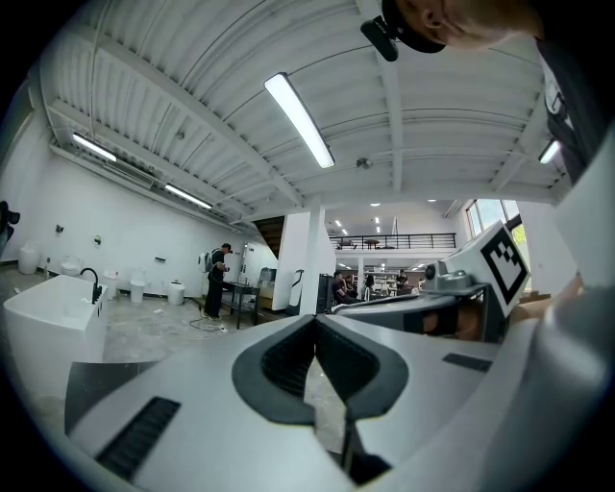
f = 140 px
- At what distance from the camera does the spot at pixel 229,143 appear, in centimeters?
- Depth: 158 cm.
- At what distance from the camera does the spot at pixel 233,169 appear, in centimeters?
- Depth: 235 cm.
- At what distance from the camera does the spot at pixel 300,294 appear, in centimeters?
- Depth: 317 cm.
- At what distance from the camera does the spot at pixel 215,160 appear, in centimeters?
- Depth: 210 cm.
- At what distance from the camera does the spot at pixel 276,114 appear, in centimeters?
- Depth: 134 cm.
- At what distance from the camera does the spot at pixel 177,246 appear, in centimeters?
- Depth: 330 cm.
